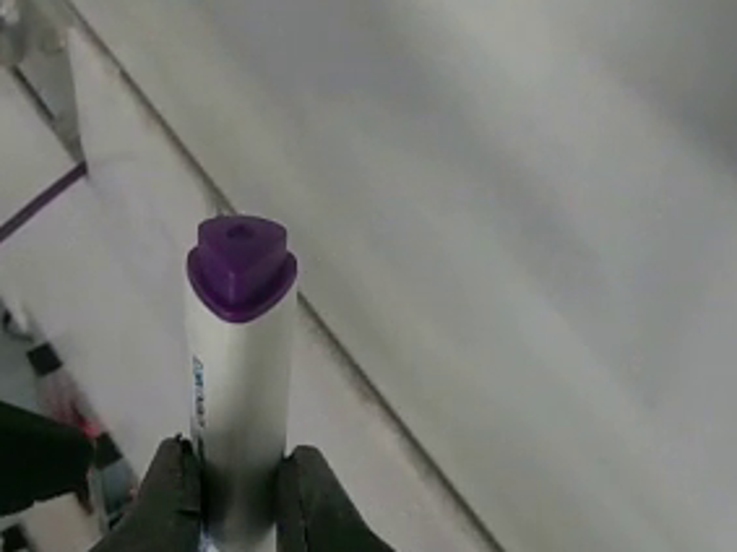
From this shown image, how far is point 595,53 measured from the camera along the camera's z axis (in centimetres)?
22.0

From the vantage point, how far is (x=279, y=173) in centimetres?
37.2

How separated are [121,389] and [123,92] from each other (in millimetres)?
372

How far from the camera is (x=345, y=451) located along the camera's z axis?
436mm

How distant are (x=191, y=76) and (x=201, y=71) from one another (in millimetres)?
11

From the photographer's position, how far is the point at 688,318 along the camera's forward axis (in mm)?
235

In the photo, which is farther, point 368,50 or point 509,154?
point 368,50

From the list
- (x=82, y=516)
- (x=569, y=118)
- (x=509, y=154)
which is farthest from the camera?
(x=82, y=516)

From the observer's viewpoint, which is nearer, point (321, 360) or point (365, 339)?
point (365, 339)

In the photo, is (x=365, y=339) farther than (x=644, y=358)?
Yes

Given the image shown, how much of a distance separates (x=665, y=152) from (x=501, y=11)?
5.1cm

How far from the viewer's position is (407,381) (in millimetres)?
366

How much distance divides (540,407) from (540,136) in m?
0.09

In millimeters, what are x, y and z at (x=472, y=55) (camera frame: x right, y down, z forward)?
(24, -53, 254)

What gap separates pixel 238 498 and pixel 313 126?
21.4 centimetres

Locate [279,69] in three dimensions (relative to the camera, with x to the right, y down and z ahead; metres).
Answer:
(-0.030, -0.067, 0.336)

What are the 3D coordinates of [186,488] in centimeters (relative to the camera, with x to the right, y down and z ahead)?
(-2.2, 2.5, 11.9)

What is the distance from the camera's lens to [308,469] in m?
0.13

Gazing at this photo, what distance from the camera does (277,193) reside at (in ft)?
1.26

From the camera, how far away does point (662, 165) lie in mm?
219

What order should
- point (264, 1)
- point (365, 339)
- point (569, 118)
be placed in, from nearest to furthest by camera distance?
point (569, 118) < point (264, 1) < point (365, 339)

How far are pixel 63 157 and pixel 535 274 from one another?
0.40m

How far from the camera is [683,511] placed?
0.27m
